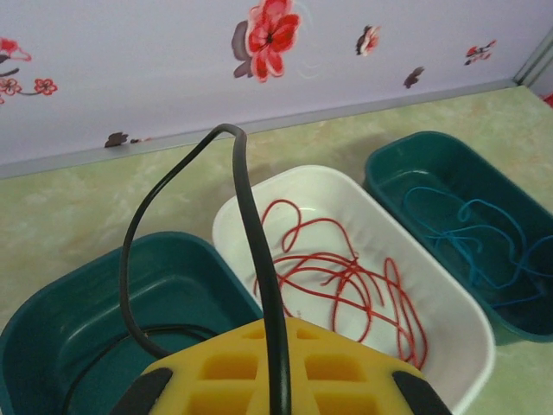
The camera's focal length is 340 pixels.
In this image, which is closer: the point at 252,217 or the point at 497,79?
For the point at 252,217 versus the point at 497,79, closer to the camera is the point at 252,217.
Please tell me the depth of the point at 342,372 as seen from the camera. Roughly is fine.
In camera coordinates, the point at 342,372 has a depth of 7cm.
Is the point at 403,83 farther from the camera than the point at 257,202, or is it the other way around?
Between the point at 403,83 and the point at 257,202, the more distant from the lens is the point at 403,83.
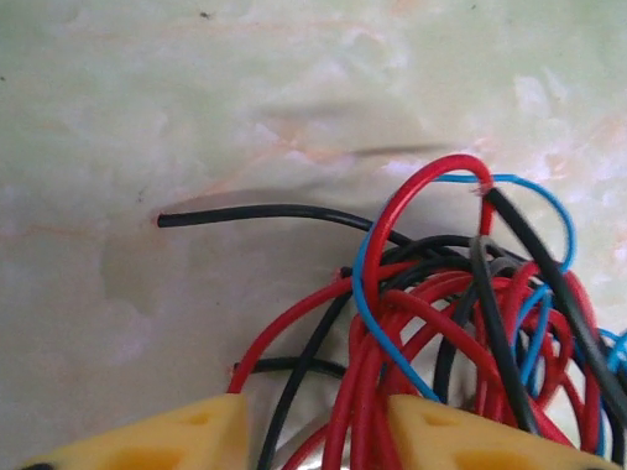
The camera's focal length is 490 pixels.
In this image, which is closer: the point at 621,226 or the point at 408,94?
For the point at 621,226 versus the point at 408,94, closer to the camera is the point at 408,94.
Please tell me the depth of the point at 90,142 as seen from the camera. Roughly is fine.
In camera coordinates, the point at 90,142 has a depth of 12cm.
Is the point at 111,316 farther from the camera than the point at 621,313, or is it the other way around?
Between the point at 111,316 and the point at 621,313, the more distant from the lens is the point at 621,313.
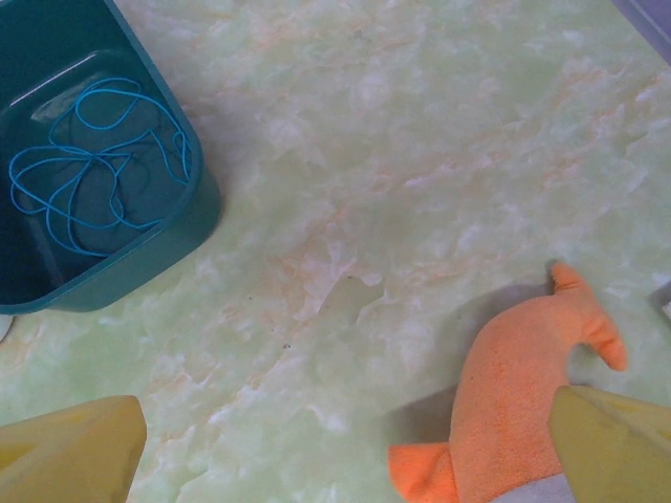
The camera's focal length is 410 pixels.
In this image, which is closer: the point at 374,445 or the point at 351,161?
For the point at 374,445 versus the point at 351,161, closer to the camera is the point at 374,445.
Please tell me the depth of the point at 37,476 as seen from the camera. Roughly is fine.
In camera coordinates, the point at 37,476 has a depth of 6cm.
